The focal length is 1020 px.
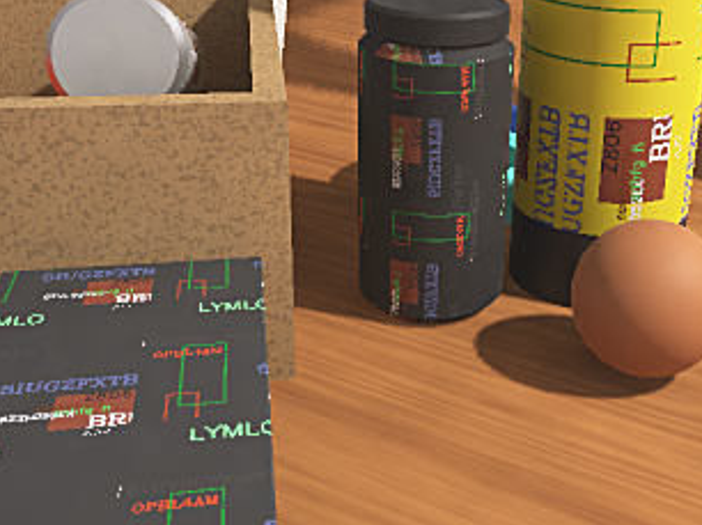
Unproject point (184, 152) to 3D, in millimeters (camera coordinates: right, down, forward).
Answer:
(-61, -41, 388)

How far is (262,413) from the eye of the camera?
0.310 m

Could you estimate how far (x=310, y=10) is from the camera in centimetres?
108.0

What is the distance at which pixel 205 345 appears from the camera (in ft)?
1.135

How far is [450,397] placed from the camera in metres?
0.420

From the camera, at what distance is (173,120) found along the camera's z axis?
38.3 cm

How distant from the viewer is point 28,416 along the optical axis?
313 mm

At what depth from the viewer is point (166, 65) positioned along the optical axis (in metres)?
0.504

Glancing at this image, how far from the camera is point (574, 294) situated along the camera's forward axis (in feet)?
1.374

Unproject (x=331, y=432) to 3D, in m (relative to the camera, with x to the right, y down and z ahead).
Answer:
(-0.007, 0.064, 0.401)

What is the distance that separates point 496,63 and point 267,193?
0.112 m
